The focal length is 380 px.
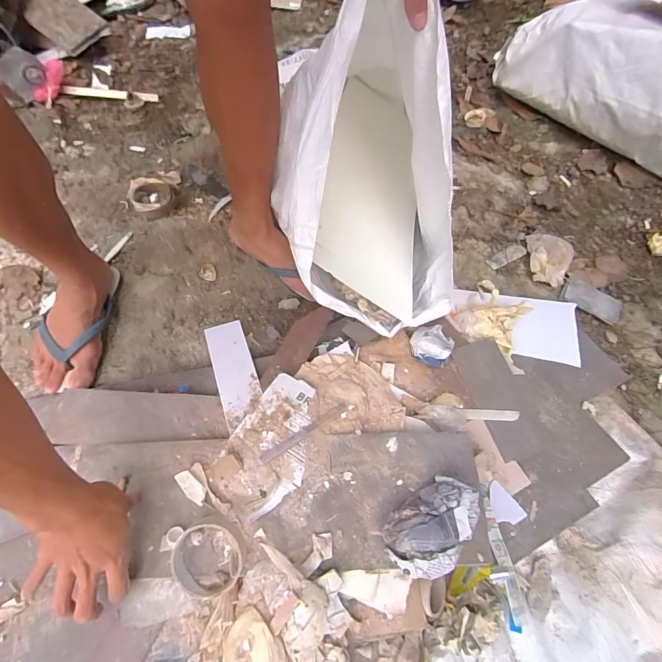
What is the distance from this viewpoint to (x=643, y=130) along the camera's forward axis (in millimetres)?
904

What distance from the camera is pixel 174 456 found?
53.7cm

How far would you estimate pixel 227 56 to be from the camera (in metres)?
0.458

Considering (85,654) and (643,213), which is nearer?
(85,654)

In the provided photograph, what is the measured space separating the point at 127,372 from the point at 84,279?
0.544 ft

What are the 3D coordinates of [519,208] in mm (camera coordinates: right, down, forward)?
(449, -291, 910)

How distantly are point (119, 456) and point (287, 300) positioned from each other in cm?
37.8

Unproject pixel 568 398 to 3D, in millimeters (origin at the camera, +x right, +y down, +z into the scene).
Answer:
(400, 114, 645)

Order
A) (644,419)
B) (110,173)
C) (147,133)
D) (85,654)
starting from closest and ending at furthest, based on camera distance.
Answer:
(85,654)
(644,419)
(110,173)
(147,133)

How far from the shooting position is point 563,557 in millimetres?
540

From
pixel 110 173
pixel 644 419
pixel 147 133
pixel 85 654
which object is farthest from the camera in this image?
pixel 147 133

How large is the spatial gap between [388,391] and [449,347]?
0.422ft

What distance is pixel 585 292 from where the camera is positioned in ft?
2.564

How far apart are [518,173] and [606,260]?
31.3cm

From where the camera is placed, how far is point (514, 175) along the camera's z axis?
39.03 inches

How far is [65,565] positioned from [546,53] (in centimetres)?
137.9

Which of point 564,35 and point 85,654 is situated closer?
point 85,654

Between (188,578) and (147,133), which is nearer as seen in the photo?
(188,578)

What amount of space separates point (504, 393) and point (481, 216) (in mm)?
452

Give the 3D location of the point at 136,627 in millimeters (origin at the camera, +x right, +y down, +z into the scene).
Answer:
(-231, 353, 455)

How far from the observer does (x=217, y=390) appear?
605 mm

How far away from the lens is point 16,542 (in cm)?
48.4

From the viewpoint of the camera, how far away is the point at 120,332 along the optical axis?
0.683m
